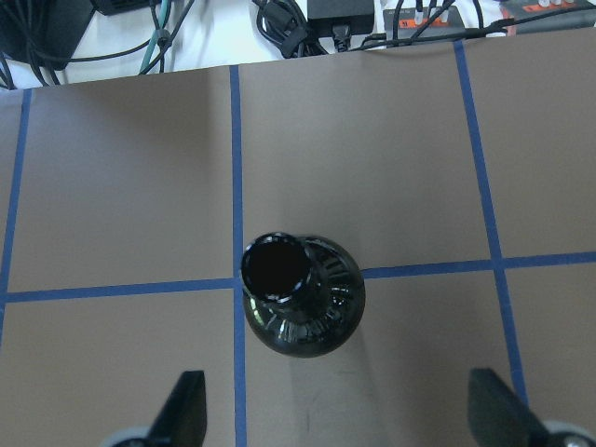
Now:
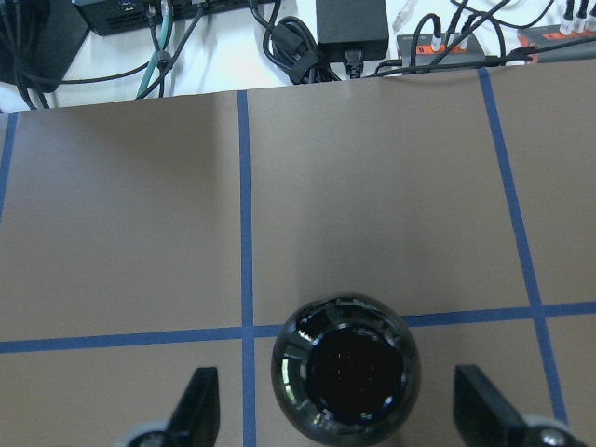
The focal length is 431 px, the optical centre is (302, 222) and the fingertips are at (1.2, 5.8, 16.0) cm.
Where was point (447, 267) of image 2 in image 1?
[417, 225]
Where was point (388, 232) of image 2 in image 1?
[365, 193]
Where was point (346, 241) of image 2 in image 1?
[327, 202]
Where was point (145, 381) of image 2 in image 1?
[150, 324]
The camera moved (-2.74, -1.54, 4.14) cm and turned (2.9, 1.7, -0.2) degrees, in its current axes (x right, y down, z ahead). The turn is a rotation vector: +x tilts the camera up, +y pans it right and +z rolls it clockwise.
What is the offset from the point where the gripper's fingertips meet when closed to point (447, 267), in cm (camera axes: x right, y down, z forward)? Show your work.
In image 1: (417, 225)
Lens distortion: small
Corrected for the turn = (417, 225) rotated by (-2.9, -1.7, 0.2) degrees = (404, 247)
Disparity in x = 404 - 447 = -43 px
Pixels from centre = 404 - 302 = 102 px
Depth = (focal length * move right - pixels from centre * move ahead) / disparity = (431 * (-2.74) - 102 * 4.14) / (-43) = (-1180.94 - 422.28) / (-43) = -1603.22 / (-43) = 37.3 cm
Right of the camera = (x - centre x) * depth / focal length = (447 - 302) * 37.3 / 431 = 12.5 cm
Down from the camera = (y - centre y) * depth / focal length = (267 - 222) * 37.3 / 431 = 3.9 cm
Offset = (right, down, depth) - fingertips = (12.5, 3.9, 37.3) - (1.2, 5.8, 16.0) = (11.3, -1.9, 21.3) cm
Between the fingers? no
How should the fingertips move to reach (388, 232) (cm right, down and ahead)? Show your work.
In image 1: (365, 193)
Lens distortion: small
Corrected for the turn = (365, 193) rotated by (-2.9, -1.7, 0.2) degrees = (352, 215)
Disparity in x = 352 - 388 = -36 px
Pixels from centre = 352 - 302 = 50 px
Depth = (focal length * move right - pixels from centre * move ahead) / disparity = (431 * (-2.74) - 50 * 4.14) / (-36) = (-1180.94 - 207) / (-36) = -1387.94 / (-36) = 38.6 cm
Right of the camera = (x - centre x) * depth / focal length = (388 - 302) * 38.6 / 431 = 7.7 cm
Down from the camera = (y - centre y) * depth / focal length = (232 - 222) * 38.6 / 431 = 0.9 cm
Offset = (right, down, depth) - fingertips = (7.7, 0.9, 38.6) - (1.2, 5.8, 16.0) = (6.5, -4.9, 22.6) cm
Between the fingers? no
